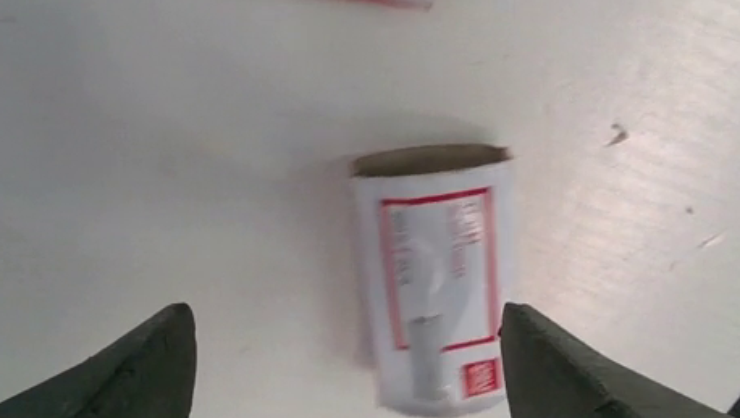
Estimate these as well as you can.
I'd like the distance from the camera to point (514,365). Answer in cm. Format: JSON
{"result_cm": 13.6}
If I'm looking through this camera, how far away is point (458,273)? Answer in cm. Format: JSON
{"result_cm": 17.0}
Estimate how far from the lens point (283,225) is. Answer in cm. Format: JSON
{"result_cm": 18.5}
